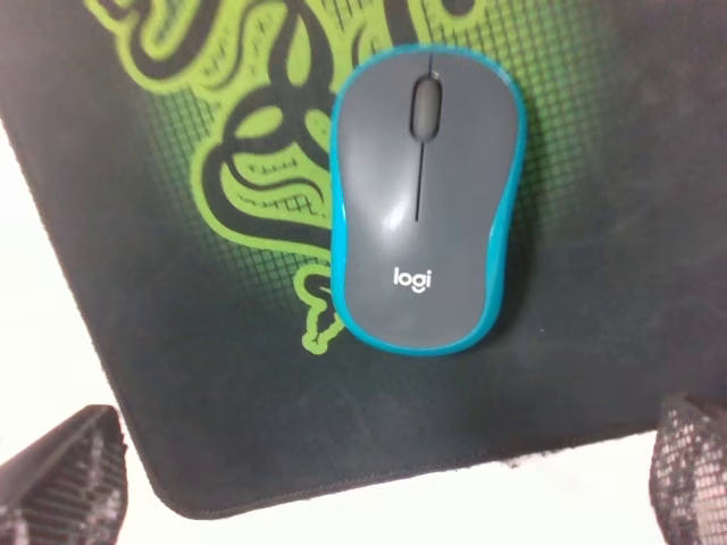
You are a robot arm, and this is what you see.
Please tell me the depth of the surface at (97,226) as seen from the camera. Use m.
0.251 metres
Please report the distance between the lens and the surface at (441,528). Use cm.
26.5 centimetres
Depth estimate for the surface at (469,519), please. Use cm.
26.2 centimetres
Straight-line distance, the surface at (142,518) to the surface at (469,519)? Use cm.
13.0 centimetres
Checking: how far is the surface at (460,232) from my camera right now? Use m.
0.199 metres
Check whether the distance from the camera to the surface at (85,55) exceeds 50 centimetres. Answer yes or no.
no
